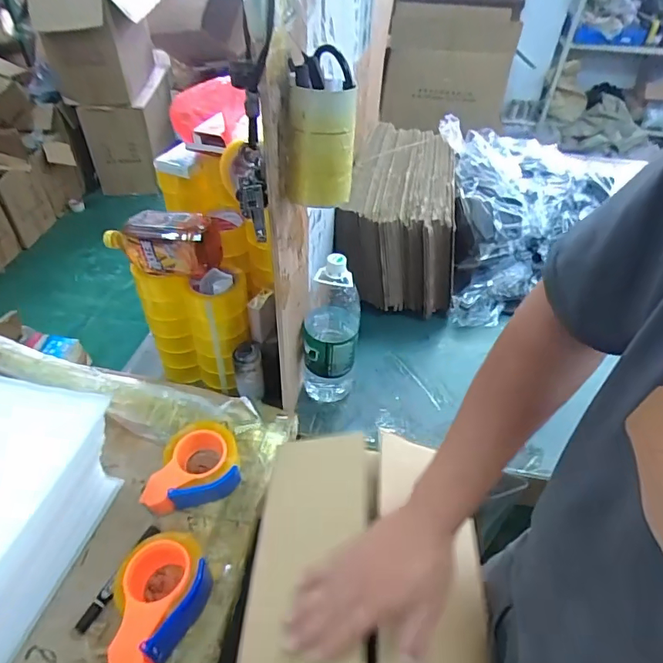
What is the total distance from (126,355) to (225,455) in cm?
157.9

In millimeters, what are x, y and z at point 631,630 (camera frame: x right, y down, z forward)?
(146, 146, 226)

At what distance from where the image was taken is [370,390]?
3.192 ft

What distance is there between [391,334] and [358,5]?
2.166ft

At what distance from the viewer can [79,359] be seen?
31.53 inches

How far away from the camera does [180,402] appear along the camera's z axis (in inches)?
31.20

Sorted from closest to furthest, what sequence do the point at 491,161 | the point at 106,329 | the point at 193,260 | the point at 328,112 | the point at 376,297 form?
the point at 328,112
the point at 193,260
the point at 376,297
the point at 491,161
the point at 106,329

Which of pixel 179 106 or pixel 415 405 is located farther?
pixel 415 405

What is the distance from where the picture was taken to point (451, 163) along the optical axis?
121.9 cm

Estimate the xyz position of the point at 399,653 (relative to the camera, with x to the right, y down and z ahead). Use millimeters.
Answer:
(61, 286, 411)

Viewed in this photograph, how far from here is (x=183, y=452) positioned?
0.700m

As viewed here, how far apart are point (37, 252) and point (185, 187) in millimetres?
1740

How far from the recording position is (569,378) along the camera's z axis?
1.432ft

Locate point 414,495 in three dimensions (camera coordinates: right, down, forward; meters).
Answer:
(0.084, 0.167, 0.471)

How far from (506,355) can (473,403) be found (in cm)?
5.7

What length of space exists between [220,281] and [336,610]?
50.7 cm

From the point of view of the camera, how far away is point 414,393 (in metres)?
0.975

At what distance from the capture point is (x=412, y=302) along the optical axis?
1.124 metres

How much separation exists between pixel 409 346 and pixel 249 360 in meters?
0.421

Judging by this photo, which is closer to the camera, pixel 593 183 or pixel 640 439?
pixel 640 439

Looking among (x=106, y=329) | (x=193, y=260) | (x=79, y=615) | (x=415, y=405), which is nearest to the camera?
(x=79, y=615)

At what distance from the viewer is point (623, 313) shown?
330 mm

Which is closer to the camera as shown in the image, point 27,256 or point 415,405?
point 415,405
